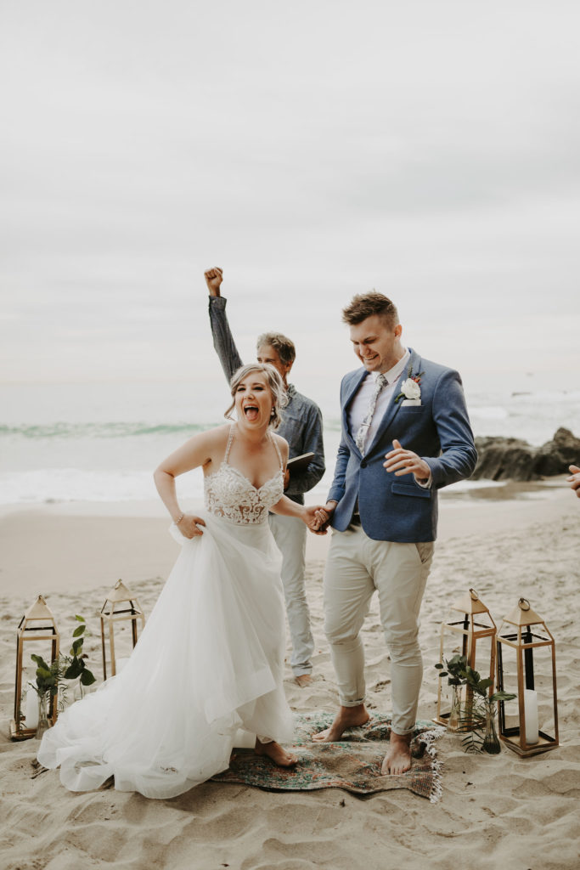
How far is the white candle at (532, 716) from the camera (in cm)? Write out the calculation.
Opposite edges: (530, 689), (532, 744)
Physical size ≈ 27.1 cm
Size in the image = sqrt((532 - 530)^2 + (744 - 689)^2) = 55 px
Focal length ≈ 650 px
Depth = focal length * physical size / size in the image = 650 * 27.1 / 55 = 320.3 cm
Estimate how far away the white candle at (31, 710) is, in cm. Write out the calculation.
Opposite edges: (30, 686), (30, 729)
Physical size ≈ 22.8 cm
Size in the image = 729 - 686 = 43 px
Depth = focal length * physical size / size in the image = 650 * 22.8 / 43 = 344.7 cm
